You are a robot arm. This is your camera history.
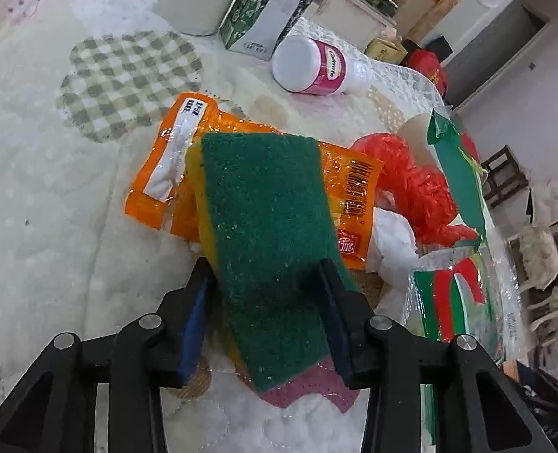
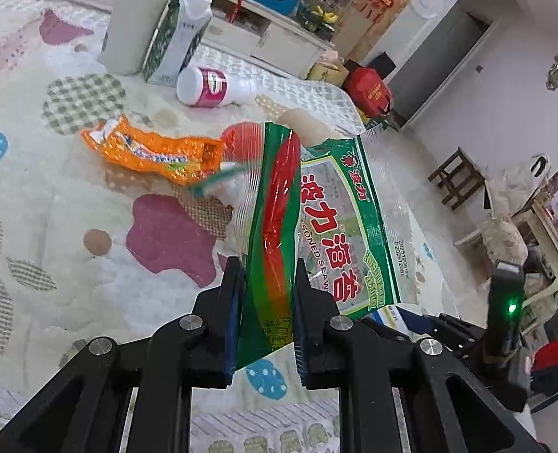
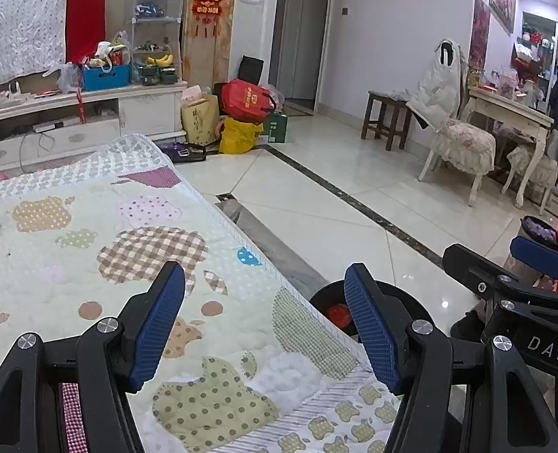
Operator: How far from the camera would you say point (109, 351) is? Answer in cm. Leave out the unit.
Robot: 6.8
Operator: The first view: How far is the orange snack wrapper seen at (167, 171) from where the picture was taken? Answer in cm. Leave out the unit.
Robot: 12.6
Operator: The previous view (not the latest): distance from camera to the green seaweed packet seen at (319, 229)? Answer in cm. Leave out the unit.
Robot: 14.7
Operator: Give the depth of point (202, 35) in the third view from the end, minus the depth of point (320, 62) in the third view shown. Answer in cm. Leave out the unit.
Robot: -305.4
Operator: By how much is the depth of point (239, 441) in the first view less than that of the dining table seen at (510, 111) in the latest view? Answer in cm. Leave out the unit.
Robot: 163.2
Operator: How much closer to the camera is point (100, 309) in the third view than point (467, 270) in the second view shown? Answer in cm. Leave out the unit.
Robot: 176.8
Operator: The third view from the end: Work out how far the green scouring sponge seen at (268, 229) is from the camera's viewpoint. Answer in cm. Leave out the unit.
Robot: 10.8
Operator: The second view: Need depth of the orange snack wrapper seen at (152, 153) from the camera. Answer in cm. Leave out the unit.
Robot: 24.7
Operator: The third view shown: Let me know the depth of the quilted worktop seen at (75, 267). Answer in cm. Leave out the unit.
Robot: 28.6
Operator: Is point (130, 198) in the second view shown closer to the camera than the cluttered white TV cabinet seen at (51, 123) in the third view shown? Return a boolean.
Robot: true
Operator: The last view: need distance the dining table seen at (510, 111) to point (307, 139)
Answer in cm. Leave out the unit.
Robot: 182.5
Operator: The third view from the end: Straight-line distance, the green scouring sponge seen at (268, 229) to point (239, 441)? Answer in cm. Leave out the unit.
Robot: 9.1
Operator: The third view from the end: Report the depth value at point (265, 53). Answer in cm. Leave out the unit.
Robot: 23.5
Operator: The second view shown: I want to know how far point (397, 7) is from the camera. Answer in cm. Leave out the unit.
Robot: 168.9
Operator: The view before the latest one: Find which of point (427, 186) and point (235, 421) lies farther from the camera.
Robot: point (427, 186)
